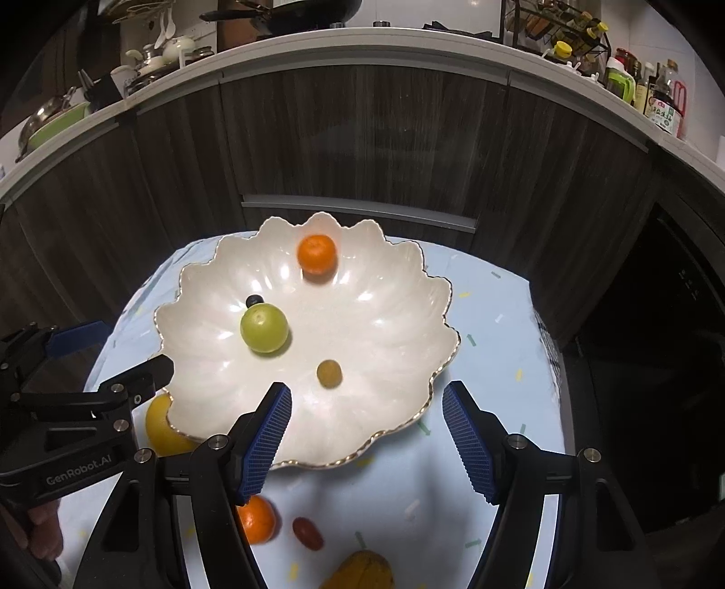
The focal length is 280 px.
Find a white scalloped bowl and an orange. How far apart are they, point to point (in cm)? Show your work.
White scalloped bowl: at (376, 317), depth ≈ 29.7 cm
Orange: at (316, 252), depth ≈ 29.6 cm
Difference in the image plane ≈ 9.6 cm
Depth difference = 29.7 - 29.6 = 0.1 cm
Straight-line distance = sqrt(difference in the image plane^2 + depth difference^2) = sqrt(9.6^2 + 0.1^2) = 9.6 cm
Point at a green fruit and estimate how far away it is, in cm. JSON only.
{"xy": [265, 330], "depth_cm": 24.3}
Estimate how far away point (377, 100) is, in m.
0.409
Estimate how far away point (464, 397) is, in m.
0.100
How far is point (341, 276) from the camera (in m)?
0.322
